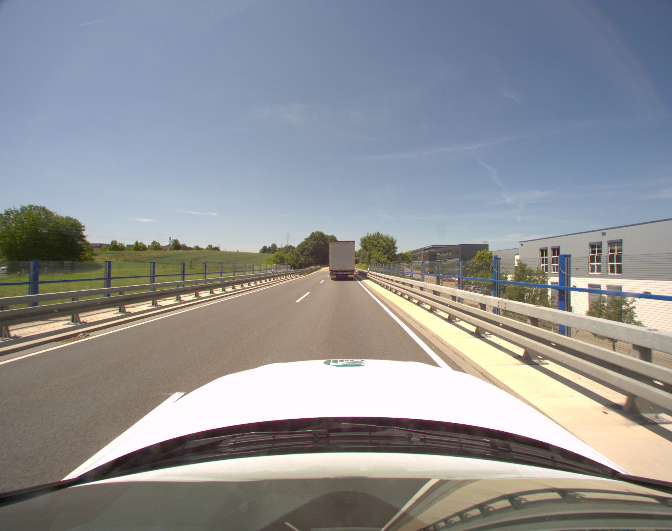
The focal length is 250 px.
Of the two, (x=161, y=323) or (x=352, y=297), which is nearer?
(x=161, y=323)

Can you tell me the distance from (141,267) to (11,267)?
79.3 ft

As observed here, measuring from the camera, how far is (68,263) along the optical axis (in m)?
70.6

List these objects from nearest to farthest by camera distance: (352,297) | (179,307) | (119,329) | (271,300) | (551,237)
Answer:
1. (119,329)
2. (179,307)
3. (271,300)
4. (352,297)
5. (551,237)

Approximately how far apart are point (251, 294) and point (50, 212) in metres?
88.4

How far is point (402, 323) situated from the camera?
254 inches

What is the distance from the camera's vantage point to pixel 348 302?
10.1 m

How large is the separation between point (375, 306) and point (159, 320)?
267 inches

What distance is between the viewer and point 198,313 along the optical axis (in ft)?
26.2

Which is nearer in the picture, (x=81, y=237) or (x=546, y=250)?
(x=546, y=250)

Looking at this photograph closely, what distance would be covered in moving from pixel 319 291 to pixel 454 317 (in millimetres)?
9825

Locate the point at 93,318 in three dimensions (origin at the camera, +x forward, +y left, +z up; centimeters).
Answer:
(689, 677, -147)

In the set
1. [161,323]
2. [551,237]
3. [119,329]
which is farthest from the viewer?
[551,237]

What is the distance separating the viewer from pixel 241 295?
13259 millimetres

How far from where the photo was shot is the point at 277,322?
6.83m

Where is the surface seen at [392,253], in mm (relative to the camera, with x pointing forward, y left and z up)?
(54886, -11197, 2206)

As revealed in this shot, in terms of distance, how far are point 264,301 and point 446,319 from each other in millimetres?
7676

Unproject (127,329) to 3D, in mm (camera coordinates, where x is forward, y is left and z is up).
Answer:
(6155, 5230, -1581)

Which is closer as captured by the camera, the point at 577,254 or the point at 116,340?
the point at 116,340

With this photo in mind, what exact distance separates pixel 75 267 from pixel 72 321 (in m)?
93.9

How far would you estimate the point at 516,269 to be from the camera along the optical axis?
24.5 metres

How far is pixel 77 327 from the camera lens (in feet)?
19.8

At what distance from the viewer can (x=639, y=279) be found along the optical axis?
118 ft
